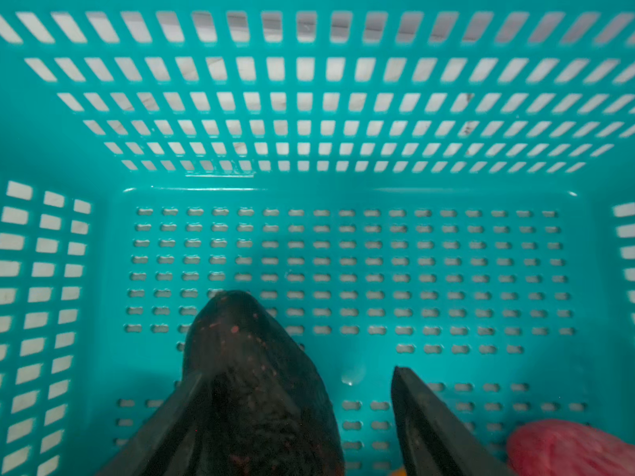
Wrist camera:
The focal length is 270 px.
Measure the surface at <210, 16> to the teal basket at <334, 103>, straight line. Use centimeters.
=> 5 cm
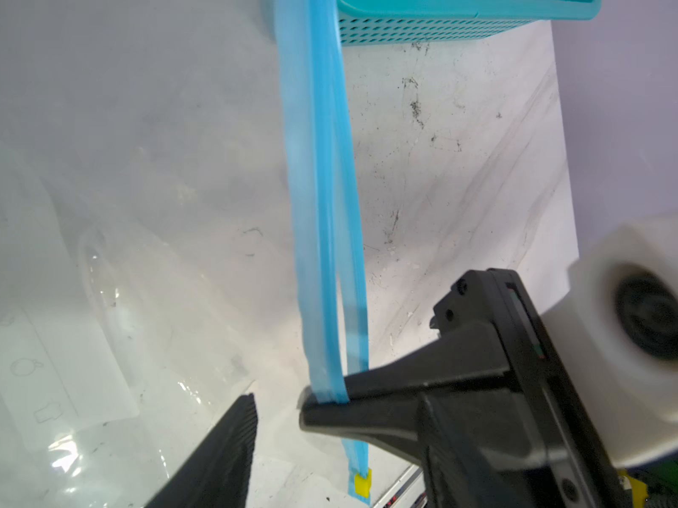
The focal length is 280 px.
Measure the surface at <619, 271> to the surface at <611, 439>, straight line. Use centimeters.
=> 7 cm
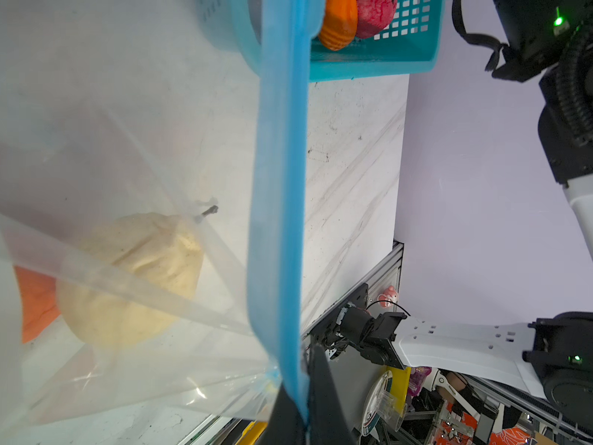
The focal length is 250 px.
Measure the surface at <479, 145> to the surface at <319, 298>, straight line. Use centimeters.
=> 47 cm
